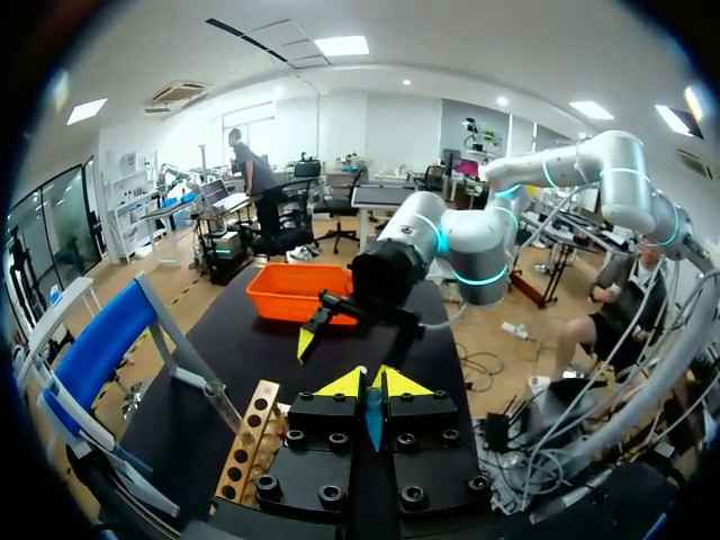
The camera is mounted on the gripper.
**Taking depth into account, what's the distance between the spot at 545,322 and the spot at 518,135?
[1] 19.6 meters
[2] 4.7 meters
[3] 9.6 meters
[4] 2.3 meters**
[2]

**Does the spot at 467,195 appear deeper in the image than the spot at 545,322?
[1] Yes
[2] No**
[1]

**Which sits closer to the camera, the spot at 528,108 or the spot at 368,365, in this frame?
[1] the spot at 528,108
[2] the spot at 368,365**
[2]

